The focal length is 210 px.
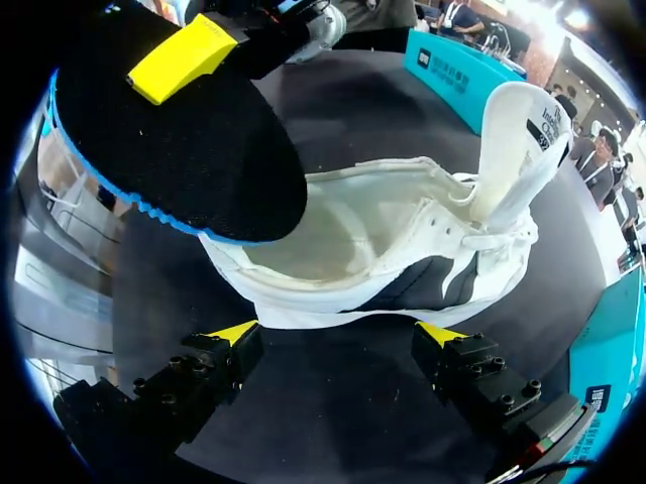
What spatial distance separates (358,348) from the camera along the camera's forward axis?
0.17 meters

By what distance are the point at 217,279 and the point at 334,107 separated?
0.32 m

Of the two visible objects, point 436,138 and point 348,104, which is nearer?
point 436,138

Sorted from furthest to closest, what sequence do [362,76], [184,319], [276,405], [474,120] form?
[362,76] → [474,120] → [184,319] → [276,405]

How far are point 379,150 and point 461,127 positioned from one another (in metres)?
0.21

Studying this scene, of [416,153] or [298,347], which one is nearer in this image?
[298,347]

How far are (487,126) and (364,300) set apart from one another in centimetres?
11.9

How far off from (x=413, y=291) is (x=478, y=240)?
0.160ft

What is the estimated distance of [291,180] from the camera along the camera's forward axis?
10.4 centimetres

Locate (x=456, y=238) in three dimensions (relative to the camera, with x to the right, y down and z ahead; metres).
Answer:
(0.064, -0.005, 0.101)

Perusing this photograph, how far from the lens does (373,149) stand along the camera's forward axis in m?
0.26

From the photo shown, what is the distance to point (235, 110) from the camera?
7.4 centimetres

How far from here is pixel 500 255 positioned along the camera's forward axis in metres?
0.13

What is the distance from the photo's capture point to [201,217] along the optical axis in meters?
0.06

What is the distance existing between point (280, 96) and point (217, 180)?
1.287 ft

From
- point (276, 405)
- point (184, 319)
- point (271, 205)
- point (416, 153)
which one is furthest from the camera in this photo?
point (416, 153)

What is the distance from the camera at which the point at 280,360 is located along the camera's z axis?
0.16 meters

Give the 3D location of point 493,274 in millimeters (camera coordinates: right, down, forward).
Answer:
(121, 21, 132)

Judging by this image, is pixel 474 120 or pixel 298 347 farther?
pixel 474 120

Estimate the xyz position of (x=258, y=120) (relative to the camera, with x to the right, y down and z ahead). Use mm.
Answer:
(-39, -63, 86)

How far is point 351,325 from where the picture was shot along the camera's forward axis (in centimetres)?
17.5

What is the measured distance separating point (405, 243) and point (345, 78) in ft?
1.58

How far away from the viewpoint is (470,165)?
0.26 m
